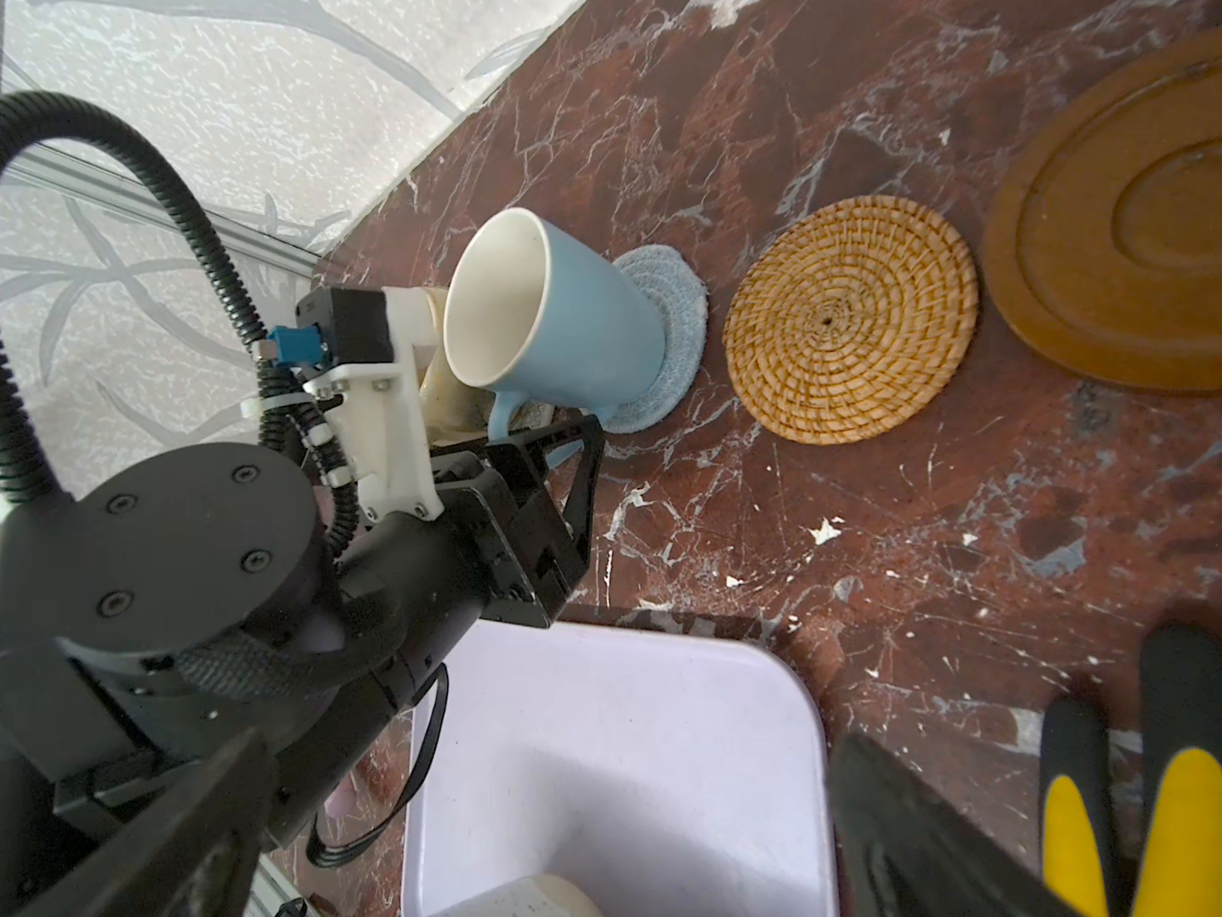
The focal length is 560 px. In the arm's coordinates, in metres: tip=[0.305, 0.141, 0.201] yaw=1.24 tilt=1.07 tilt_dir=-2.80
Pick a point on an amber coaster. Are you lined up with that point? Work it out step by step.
Amber coaster: at (1189, 202)
Going straight down, the gripper lands at: (905, 674)
Gap right in the picture ≈ 0.104 m
Gap up in the picture ≈ 0.136 m
Picture right, in the arm's axes = (cos(yaw), sin(yaw)) = (cos(1.24), sin(1.24)) = (0.325, 0.946)
Picture up, in the arm's axes = (-sin(yaw), cos(yaw)) = (-0.946, 0.325)
Move = gap right × picture right + gap up × picture up = 0.104 × (0.325, 0.946) + 0.136 × (-0.946, 0.325) = (-0.095, 0.143) m
Target = tip + move = (0.305, 0.141) + (-0.095, 0.143) = (0.210, 0.284) m
Distance to move = √((-0.095)² + 0.143²) = 0.172 m
Lined up (within 0.02 m)? 0.172 ≥ 0.02, so no
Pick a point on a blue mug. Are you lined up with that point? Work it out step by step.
Blue mug: at (568, 322)
Going straight down, the gripper lands at: (905, 674)
Gap right in the picture ≈ -0.085 m
Gap up in the picture ≈ 0.140 m
Picture right, in the arm's axes = (cos(yaw), sin(yaw)) = (cos(1.24), sin(1.24)) = (0.325, 0.946)
Picture up, in the arm's axes = (-sin(yaw), cos(yaw)) = (-0.946, 0.325)
Move = gap right × picture right + gap up × picture up = -0.085 × (0.325, 0.946) + 0.140 × (-0.946, 0.325) = (-0.160, -0.035) m
Target = tip + move = (0.305, 0.141) + (-0.160, -0.035) = (0.145, 0.106) m
Distance to move = √((-0.160)² + (-0.035)²) = 0.164 m
Lined up (within 0.02 m)? 0.164 ≥ 0.02, so no
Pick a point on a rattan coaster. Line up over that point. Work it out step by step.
Rattan coaster: at (848, 318)
Going straight down, the gripper lands at: (905, 674)
Gap right in the picture ≈ 0.003 m
Gap up in the picture ≈ 0.139 m
Picture right, in the arm's axes = (cos(yaw), sin(yaw)) = (cos(1.24), sin(1.24)) = (0.325, 0.946)
Picture up, in the arm's axes = (-sin(yaw), cos(yaw)) = (-0.946, 0.325)
Move = gap right × picture right + gap up × picture up = 0.003 × (0.325, 0.946) + 0.139 × (-0.946, 0.325) = (-0.131, 0.048) m
Target = tip + move = (0.305, 0.141) + (-0.131, 0.048) = (0.174, 0.189) m
Distance to move = √((-0.131)² + 0.048²) = 0.140 m
Lined up to begin with (within 0.02 m)? 0.140 ≥ 0.02, so no
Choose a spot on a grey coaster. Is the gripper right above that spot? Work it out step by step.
Grey coaster: at (680, 322)
Going straight down, the gripper lands at: (905, 674)
Gap right in the picture ≈ -0.082 m
Gap up in the picture ≈ 0.168 m
Picture right, in the arm's axes = (cos(yaw), sin(yaw)) = (cos(1.24), sin(1.24)) = (0.325, 0.946)
Picture up, in the arm's axes = (-sin(yaw), cos(yaw)) = (-0.946, 0.325)
Move = gap right × picture right + gap up × picture up = -0.082 × (0.325, 0.946) + 0.168 × (-0.946, 0.325) = (-0.186, -0.023) m
Target = tip + move = (0.305, 0.141) + (-0.186, -0.023) = (0.119, 0.118) m
Distance to move = √((-0.186)² + (-0.023)²) = 0.187 m
Lined up (within 0.02 m)? 0.187 ≥ 0.02, so no
